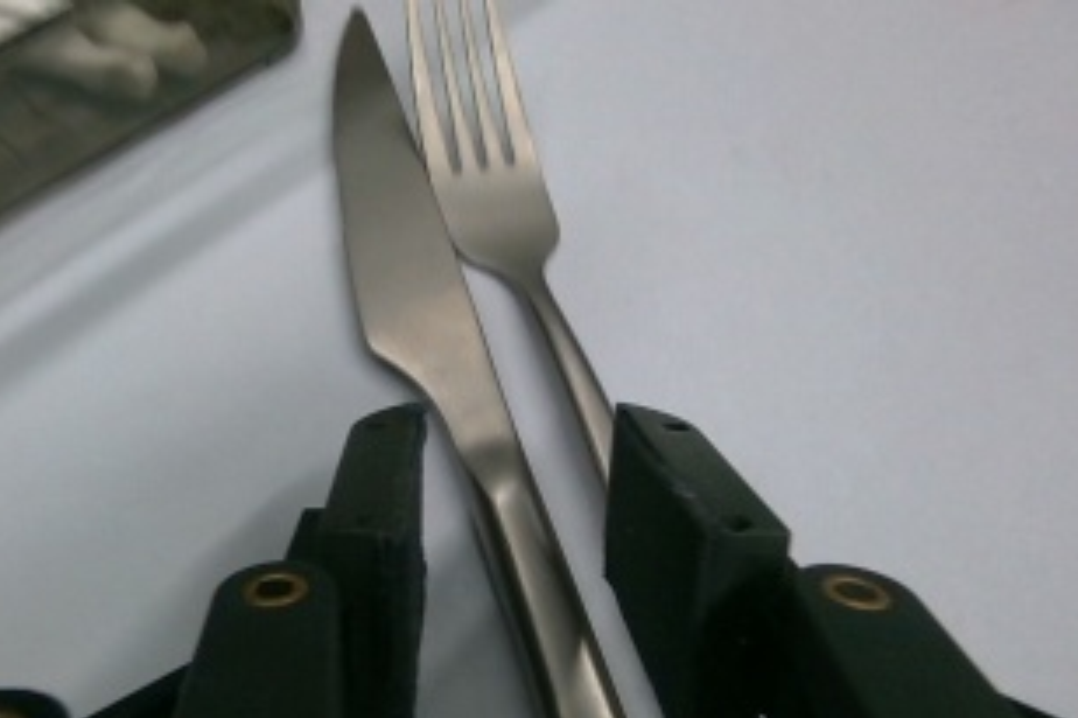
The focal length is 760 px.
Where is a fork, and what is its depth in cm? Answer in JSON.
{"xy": [484, 169], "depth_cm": 16.0}
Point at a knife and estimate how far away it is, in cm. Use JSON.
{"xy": [418, 316], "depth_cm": 14.2}
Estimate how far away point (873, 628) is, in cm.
6.4
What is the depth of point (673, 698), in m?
0.08
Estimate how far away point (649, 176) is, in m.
0.16
